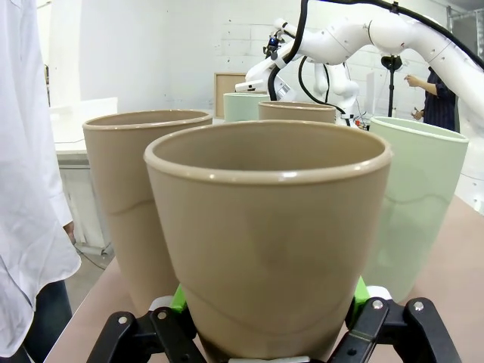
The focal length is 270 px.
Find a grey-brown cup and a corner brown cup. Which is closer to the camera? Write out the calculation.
Grey-brown cup: pixel (269, 204), depth ≈ 5.6 cm
Corner brown cup: pixel (271, 110), depth ≈ 27.2 cm
Compare the depths: 5.6 < 27.2
Closer to the camera: grey-brown cup
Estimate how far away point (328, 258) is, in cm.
6.5
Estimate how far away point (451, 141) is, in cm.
14.9
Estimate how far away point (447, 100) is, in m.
1.754
